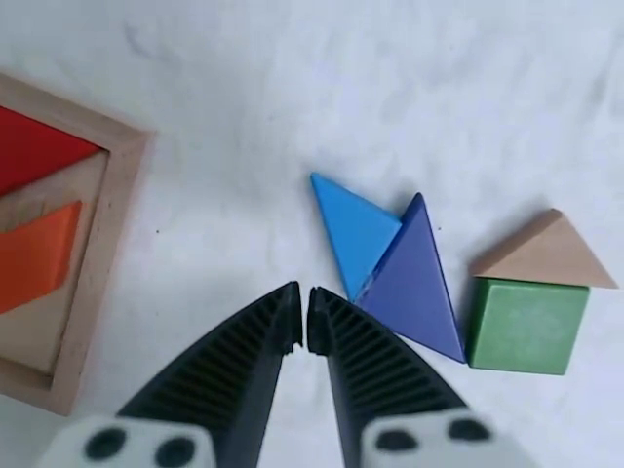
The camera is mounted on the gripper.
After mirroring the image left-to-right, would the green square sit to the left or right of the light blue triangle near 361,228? left
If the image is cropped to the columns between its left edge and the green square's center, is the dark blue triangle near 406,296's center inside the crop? yes
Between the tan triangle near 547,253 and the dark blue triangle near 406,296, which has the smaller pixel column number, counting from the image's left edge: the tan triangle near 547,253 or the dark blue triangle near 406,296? the dark blue triangle
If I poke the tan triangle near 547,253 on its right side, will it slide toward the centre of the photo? yes
